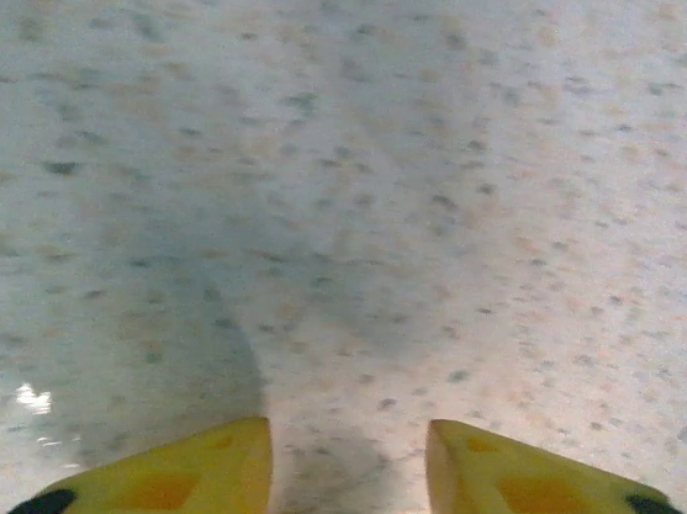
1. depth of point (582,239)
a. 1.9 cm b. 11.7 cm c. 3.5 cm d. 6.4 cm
b. 11.7 cm
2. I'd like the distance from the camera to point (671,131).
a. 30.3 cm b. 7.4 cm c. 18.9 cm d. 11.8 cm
d. 11.8 cm
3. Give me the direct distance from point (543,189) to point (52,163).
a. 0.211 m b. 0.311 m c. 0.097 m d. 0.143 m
c. 0.097 m
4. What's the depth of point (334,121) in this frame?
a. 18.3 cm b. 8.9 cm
b. 8.9 cm
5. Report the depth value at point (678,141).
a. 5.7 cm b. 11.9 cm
b. 11.9 cm
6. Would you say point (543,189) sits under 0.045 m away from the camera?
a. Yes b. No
b. No
